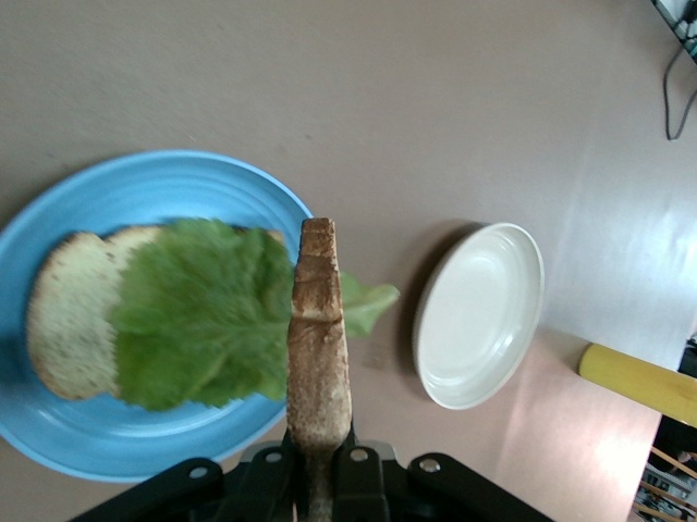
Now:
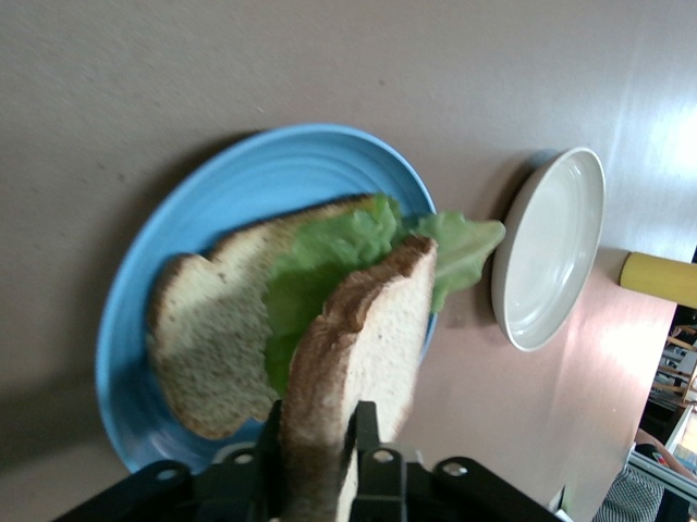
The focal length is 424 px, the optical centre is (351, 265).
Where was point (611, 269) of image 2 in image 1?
[567, 355]
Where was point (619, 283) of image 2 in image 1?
[578, 372]
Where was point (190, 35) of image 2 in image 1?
[140, 76]
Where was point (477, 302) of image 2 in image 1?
[399, 350]
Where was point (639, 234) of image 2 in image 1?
[603, 327]
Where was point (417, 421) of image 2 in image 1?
hidden
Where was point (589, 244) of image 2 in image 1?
[527, 318]
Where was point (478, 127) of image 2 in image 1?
[406, 190]
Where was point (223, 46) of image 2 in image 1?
[167, 88]
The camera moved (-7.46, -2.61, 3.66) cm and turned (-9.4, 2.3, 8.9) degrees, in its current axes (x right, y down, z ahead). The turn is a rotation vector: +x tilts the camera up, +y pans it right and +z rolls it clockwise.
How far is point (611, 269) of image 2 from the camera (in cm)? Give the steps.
Match in image 1: (567, 355)
Lens distortion: small
Without the rotation = (567, 355) rotated by (9.4, -2.3, -8.9) degrees = (549, 252)
Disparity in x = 549 - 611 = -62 px
Pixels from centre = 549 - 351 = 198 px
Depth = (focal length · move right - pixels from centre · move ahead) / disparity = (424 · (-7.46) - 198 · 3.66) / (-62) = (-3163.04 - 724.68) / (-62) = -3887.72 / (-62) = 62.7 cm
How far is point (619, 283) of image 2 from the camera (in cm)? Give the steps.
Match in image 1: (578, 372)
Lens distortion: small
Without the rotation = (578, 372) rotated by (9.4, -2.3, -8.9) degrees = (560, 266)
Disparity in x = 560 - 619 = -59 px
Pixels from centre = 560 - 351 = 209 px
Depth = (focal length · move right - pixels from centre · move ahead) / disparity = (424 · (-7.46) - 209 · 3.66) / (-59) = (-3163.04 - 764.94) / (-59) = -3927.98 / (-59) = 66.6 cm
